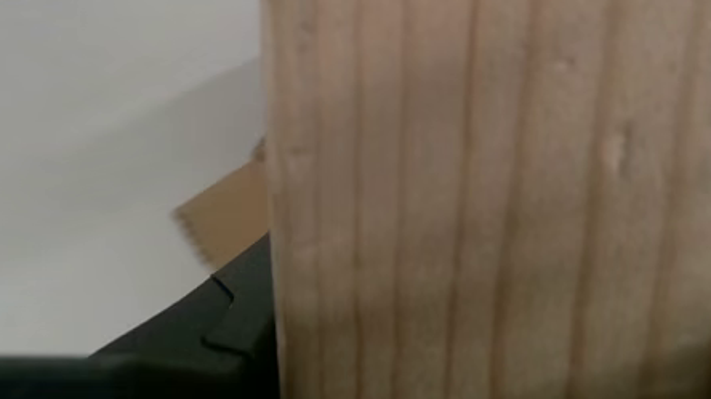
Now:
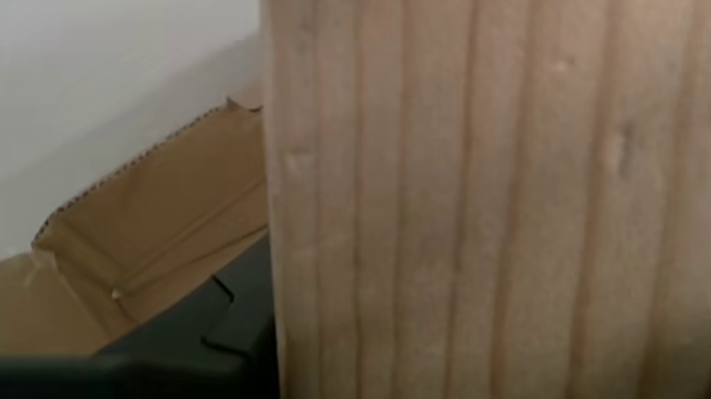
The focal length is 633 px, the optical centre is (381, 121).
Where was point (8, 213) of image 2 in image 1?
[174, 128]
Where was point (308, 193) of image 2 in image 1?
moved
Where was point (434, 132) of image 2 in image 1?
moved
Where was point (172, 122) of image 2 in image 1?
hidden
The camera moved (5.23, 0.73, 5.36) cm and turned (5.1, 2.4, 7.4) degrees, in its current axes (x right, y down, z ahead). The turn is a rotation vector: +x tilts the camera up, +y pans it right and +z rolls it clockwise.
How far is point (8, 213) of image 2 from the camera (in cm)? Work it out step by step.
Same point in image 1: (174, 128)
Lens distortion: small
Corrected for the turn = (174, 128) rotated by (-5.1, -2.4, -7.4) degrees = (149, 214)
Disparity in x = 149 − 8 = 141 px
Pixels from centre = 149 − 381 = -232 px
Depth = (focal length × move right − pixels from centre × move ahead) / disparity = (633 × 5.23 − (-232) × 5.36) / 141 = (3310.59 − (-1243.52)) / 141 = 4554.11 / 141 = 32.3 cm
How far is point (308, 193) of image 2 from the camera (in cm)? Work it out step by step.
Same point in image 1: it moved, so can't triangulate
Depth ≈ 6.1 cm
